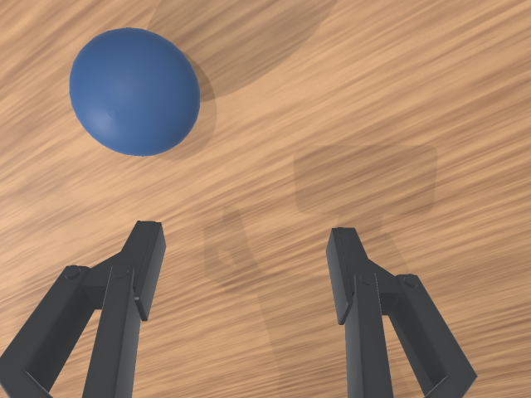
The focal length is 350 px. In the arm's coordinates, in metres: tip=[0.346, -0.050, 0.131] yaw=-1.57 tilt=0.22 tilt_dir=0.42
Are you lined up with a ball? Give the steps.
Ball: pixel (134, 92)
Where the gripper would land: (265, 135)
Gap right in the picture ≈ -0.058 m
Gap up in the picture ≈ 0.040 m
Picture right, in the arm's axes = (cos(yaw), sin(yaw)) = (cos(-1.57), sin(-1.57)) = (0.001, -1.000)
Picture up, in the arm's axes = (-sin(yaw), cos(yaw)) = (1.000, 0.001)
Move = gap right * picture right + gap up * picture up = -0.058 * (0.001, -1.000) + 0.040 * (1.000, 0.001) = (0.040, 0.058) m
New position = tip + move = (0.346, -0.050) + (0.040, 0.058) = (0.386, 0.008) m
Distance to move = sqrt(0.040^2 + 0.058^2) = 0.070 m
Lined up (within 0.02 m)? 0.070 >= 0.02, so no
